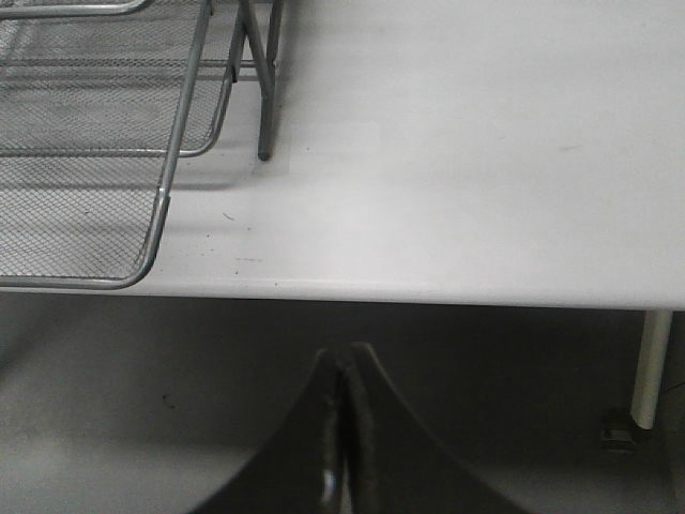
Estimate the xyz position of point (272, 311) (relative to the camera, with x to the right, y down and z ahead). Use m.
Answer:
(-0.129, 0.128, 1.017)

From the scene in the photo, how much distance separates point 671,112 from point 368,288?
28.2 cm

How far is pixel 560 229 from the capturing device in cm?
38.8

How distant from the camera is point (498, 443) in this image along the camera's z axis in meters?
0.939

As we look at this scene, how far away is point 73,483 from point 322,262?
98.0 cm

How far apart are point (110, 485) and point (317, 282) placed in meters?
0.921

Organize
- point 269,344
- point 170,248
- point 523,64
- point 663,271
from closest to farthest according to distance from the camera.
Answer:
point 663,271 → point 170,248 → point 523,64 → point 269,344

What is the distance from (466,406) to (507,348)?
133mm

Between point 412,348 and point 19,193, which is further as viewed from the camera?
point 412,348

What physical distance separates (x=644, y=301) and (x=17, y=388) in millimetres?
1248

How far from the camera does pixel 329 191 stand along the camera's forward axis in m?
0.420

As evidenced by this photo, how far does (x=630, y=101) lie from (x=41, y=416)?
122.1cm

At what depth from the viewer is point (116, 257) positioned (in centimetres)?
41.2

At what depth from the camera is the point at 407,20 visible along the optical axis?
49.4 centimetres

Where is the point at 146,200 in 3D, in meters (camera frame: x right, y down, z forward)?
(-0.157, -0.036, 0.431)

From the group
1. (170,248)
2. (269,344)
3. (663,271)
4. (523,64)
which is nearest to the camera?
(663,271)

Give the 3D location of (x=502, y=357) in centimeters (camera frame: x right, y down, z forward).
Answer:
(30.3, 20.8, 98.0)

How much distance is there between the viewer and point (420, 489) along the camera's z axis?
0.207 ft

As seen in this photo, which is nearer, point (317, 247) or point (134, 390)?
point (317, 247)

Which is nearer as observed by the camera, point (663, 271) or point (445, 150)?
point (663, 271)

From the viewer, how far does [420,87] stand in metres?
0.458

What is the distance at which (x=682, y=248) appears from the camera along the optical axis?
37.3 centimetres

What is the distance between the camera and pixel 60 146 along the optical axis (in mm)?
447
